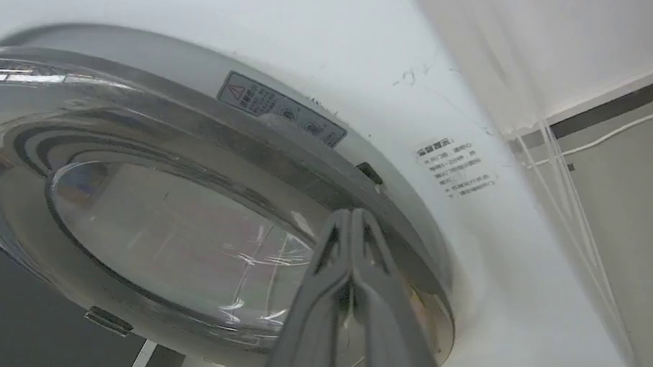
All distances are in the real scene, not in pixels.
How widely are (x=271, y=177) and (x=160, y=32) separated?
0.329 feet

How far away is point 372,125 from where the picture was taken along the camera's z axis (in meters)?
0.192

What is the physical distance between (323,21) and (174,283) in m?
0.395

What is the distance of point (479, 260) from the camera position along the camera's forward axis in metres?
0.247

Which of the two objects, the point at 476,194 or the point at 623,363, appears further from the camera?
the point at 623,363

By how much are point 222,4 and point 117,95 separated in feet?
0.205

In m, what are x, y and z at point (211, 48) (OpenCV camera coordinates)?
(-0.058, -0.068, 0.185)

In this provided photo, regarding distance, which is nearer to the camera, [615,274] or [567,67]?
[615,274]

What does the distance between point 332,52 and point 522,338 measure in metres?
0.311

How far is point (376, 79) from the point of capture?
17.3 cm

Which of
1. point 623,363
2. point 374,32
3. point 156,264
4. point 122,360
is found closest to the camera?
point 374,32

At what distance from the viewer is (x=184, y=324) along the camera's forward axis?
0.468 metres

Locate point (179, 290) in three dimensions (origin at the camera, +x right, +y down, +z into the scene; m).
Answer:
(-0.188, 0.137, 0.453)

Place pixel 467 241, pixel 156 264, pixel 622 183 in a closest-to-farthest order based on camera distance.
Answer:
pixel 467 241 < pixel 156 264 < pixel 622 183

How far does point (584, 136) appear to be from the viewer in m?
0.712

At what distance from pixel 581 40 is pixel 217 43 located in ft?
2.250

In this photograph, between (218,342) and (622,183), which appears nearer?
(218,342)

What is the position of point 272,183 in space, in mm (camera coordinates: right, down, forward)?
(-24, 0, 156)

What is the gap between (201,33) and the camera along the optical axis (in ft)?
0.588

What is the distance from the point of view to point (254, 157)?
0.493 ft

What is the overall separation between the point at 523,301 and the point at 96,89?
0.308 meters

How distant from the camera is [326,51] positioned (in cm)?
17.0

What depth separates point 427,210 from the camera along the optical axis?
226 mm
